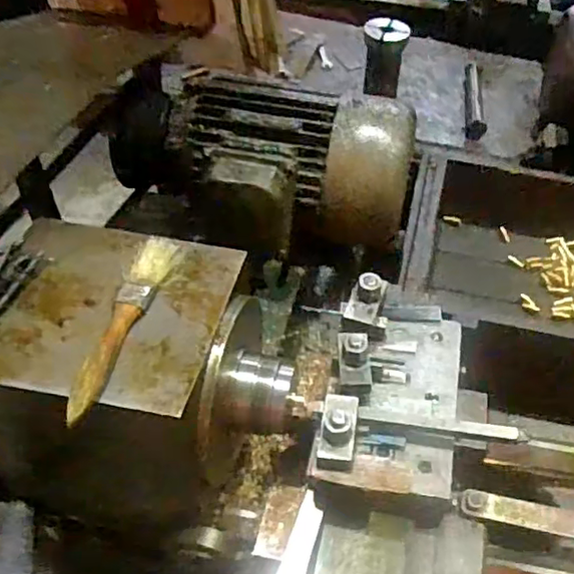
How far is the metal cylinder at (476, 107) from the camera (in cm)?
95.4
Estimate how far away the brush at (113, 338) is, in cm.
41.3
